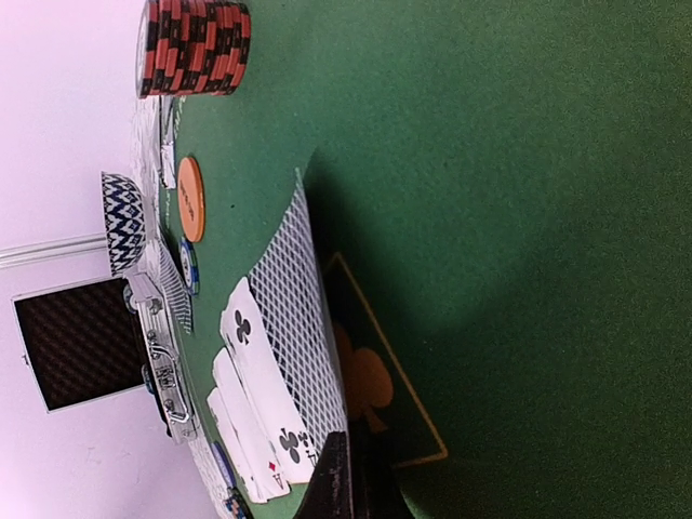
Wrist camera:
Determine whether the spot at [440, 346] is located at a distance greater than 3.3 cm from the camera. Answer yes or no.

yes

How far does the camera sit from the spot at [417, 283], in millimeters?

71 mm

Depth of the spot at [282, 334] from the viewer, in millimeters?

117 mm

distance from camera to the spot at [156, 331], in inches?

15.2 in

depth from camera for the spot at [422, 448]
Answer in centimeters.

7.7 cm

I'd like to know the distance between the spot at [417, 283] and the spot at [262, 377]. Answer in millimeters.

94 mm

